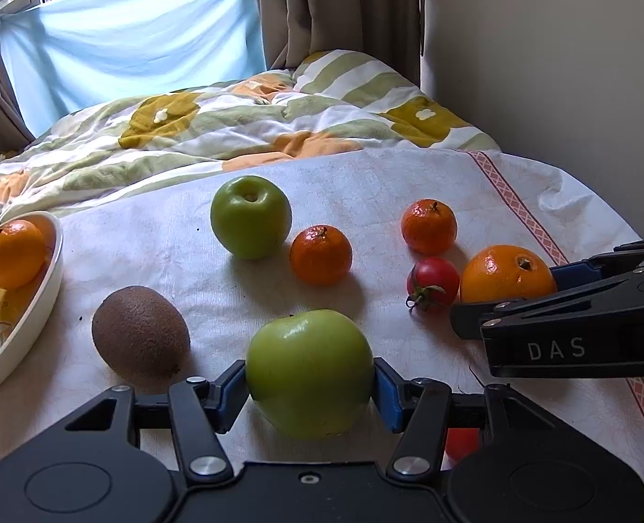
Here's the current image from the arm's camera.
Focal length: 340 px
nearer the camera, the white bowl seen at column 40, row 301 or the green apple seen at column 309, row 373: the green apple
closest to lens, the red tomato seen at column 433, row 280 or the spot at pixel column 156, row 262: the red tomato seen at column 433, row 280
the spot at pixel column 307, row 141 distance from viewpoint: 73 centimetres
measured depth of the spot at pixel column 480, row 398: 9 centimetres
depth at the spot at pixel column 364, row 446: 14 centimetres
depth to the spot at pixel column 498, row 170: 30 centimetres
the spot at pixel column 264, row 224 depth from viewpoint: 21 centimetres
